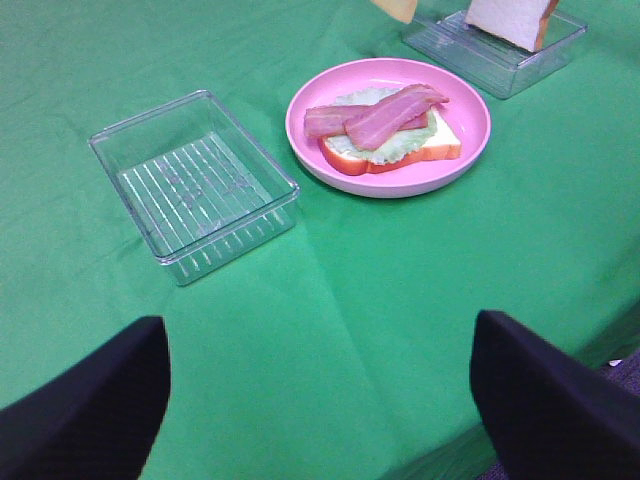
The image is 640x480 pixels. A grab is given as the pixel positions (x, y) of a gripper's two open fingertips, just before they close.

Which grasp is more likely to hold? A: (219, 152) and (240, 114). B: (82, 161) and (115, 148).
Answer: A

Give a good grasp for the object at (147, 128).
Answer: [[239, 176], [281, 158]]

